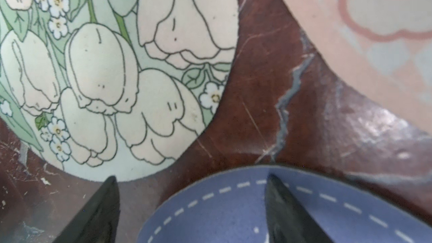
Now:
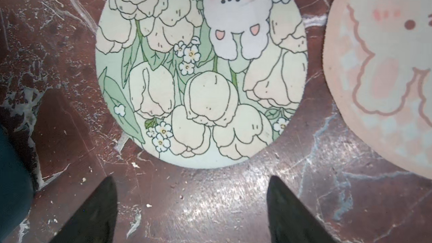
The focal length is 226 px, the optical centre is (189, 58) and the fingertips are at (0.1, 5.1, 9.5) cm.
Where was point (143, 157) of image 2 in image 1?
[50, 170]
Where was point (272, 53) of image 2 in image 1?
out of view
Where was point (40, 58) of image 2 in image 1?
out of view
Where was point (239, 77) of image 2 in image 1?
[130, 23]
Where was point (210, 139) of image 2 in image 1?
[115, 135]
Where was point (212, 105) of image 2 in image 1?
[105, 79]
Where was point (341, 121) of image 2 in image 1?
[324, 71]
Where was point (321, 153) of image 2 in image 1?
[298, 138]
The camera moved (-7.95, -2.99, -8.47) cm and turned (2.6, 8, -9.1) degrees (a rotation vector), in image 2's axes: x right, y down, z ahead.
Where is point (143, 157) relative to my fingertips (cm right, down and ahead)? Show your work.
Match in image 1: (50, 170)
Lens distortion: small
With the camera's turn undone = (50, 170) rotated by (-2.6, -8, 9.1) degrees = (-22, 167)
Disparity in x = -22 − 143 = -165 px
Pixels from centre = -22 − 189 = -211 px
Depth = (focal length × move right − pixels from centre × move ahead) ÷ disparity = (226 × (-7.95) − (-211) × (-8.47)) ÷ (-165) = (-1796.7 − 1787.17) ÷ (-165) = -3583.87 ÷ (-165) = 21.7 cm
Right of the camera ≈ -4.5 cm
Down from the camera ≈ 8.9 cm
From the fingertips = (right, down, depth) − fingertips = (-4.5, 8.9, 21.7) − (0.1, 5.1, 9.5) = (-4.6, 3.8, 12.2) cm
If I closed now, would that point be between the fingertips? no
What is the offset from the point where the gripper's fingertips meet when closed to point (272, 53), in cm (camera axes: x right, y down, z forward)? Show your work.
Match in image 1: out of view, so can't triangulate
Depth by eye ≈ 17.5 cm
Right of the camera = (x − centre x) × depth ÷ focal length = (272 − 189) × 17.5 ÷ 226 = 6.4 cm
Down from the camera = (y − centre y) × depth ÷ focal length = (53 − 58) × 17.5 ÷ 226 = -0.4 cm
From the fingertips = (right, down, depth) − fingertips = (6.4, -0.4, 17.5) − (0.1, 5.1, 9.5) = (6.3, -5.5, 8.0) cm
If I closed now, would that point be between the fingertips? no
